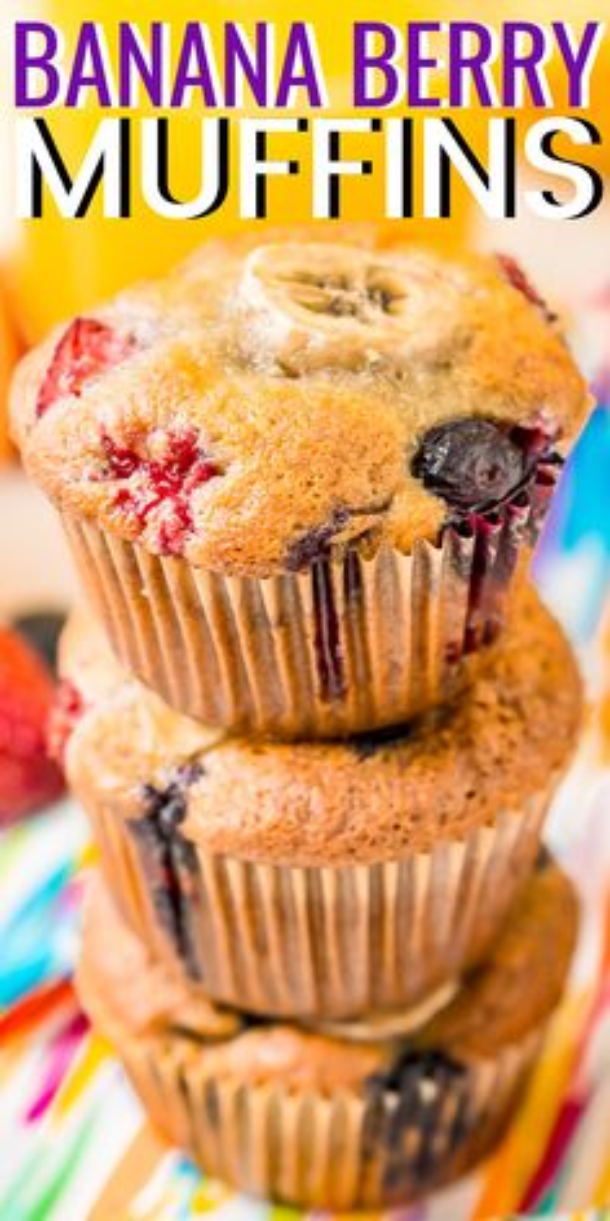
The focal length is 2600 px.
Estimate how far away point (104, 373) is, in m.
0.366
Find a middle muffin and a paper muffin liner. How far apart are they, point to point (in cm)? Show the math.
Middle muffin: pixel (324, 829), depth ≈ 37.9 cm
Paper muffin liner: pixel (314, 627), depth ≈ 36.1 cm
Difference across the image ≈ 3.0 cm
Depth difference = 37.9 − 36.1 = 1.8 cm
Total distance = √(difference across the image² + depth difference²) = √(3.0² + 1.8²) = 3.5 cm
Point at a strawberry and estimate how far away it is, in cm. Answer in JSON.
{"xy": [81, 358], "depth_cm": 36.8}
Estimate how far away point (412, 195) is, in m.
0.391
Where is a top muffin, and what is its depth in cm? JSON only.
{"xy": [298, 397], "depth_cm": 35.5}
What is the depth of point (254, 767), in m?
0.381
